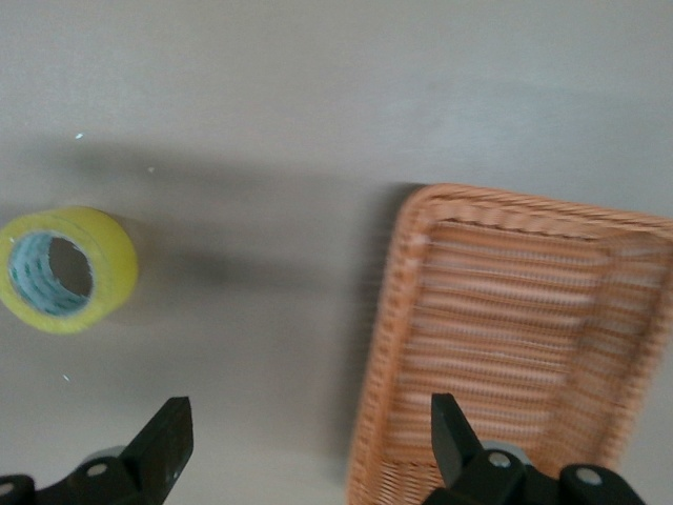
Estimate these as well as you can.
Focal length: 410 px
is the gripper right of the basket near (524, 305)?
(A) No
(B) Yes
(A)
Left or right in the image: which way should the tape be moved to line up with the gripper?
(A) right
(B) left
(A)
